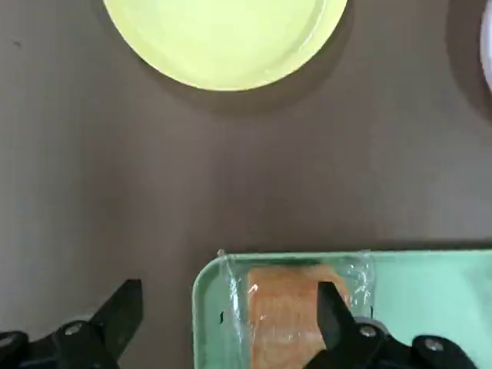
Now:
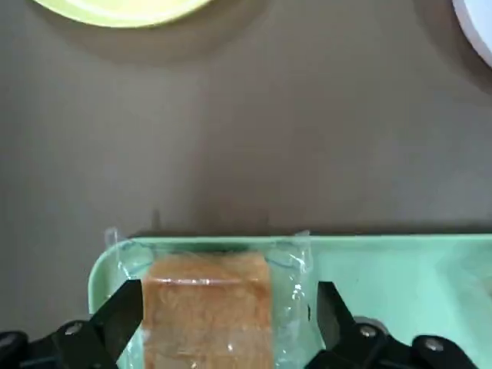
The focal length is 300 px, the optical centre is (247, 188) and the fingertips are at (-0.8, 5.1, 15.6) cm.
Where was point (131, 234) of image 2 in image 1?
[229, 251]
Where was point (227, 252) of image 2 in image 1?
[304, 264]
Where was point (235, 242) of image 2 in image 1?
[310, 257]
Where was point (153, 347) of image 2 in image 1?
[258, 337]
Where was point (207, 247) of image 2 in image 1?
[288, 261]
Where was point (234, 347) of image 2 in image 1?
[316, 339]
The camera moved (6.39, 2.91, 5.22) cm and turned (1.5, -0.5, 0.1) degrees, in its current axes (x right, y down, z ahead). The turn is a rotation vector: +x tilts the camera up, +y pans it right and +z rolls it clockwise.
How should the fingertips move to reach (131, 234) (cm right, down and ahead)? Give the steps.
Same point in image 1: (229, 251)
Lens distortion: small
Without the rotation = (229, 251) rotated by (-1.5, 0.5, -0.1) degrees = (232, 259)
Disparity in x = 232 - 131 = 101 px
Pixels from centre = 232 - 247 = -15 px
Depth = (focal length × move right - pixels from centre × move ahead) / disparity = (300 × 6.39 - (-15) × 5.22) / 101 = (1917 - (-78.3)) / 101 = 1995.3 / 101 = 19.8 cm
Right of the camera = (x - centre x) × depth / focal length = (131 - 247) × 19.8 / 300 = -7.7 cm
Down from the camera = (y - centre y) × depth / focal length = (234 - 188) × 19.8 / 300 = 3.0 cm
From the fingertips = (right, down, depth) - fingertips = (-7.7, 3.0, 19.8) - (-0.8, 5.1, 15.6) = (-6.9, -2.1, 4.2) cm
Between the fingers? no
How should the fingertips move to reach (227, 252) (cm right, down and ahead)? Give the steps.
Same point in image 1: (304, 264)
Lens distortion: small
Without the rotation = (304, 264) rotated by (-1.5, 0.5, -0.1) degrees = (307, 272)
Disparity in x = 307 - 227 = 80 px
Pixels from centre = 307 - 247 = 60 px
Depth = (focal length × move right - pixels from centre × move ahead) / disparity = (300 × 6.39 - 60 × 5.22) / 80 = (1917 - 313.2) / 80 = 1603.8 / 80 = 20.0 cm
Right of the camera = (x - centre x) × depth / focal length = (227 - 247) × 20.0 / 300 = -1.3 cm
Down from the camera = (y - centre y) × depth / focal length = (252 - 188) × 20.0 / 300 = 4.3 cm
From the fingertips = (right, down, depth) - fingertips = (-1.3, 4.3, 20.0) - (-0.8, 5.1, 15.6) = (-0.5, -0.8, 4.4) cm
Between the fingers? no
